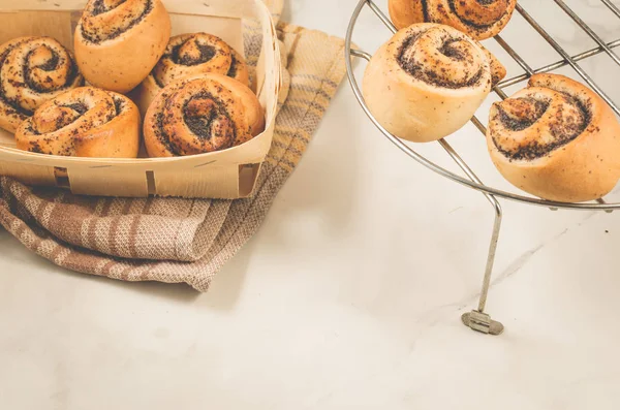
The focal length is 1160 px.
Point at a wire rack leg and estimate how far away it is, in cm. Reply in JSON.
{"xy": [479, 313], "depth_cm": 69.1}
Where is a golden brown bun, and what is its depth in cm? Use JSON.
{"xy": [427, 82], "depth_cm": 64.1}
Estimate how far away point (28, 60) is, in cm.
77.4
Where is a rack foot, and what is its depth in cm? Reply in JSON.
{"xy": [482, 323], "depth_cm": 69.4}
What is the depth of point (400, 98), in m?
0.641
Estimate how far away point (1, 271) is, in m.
0.718
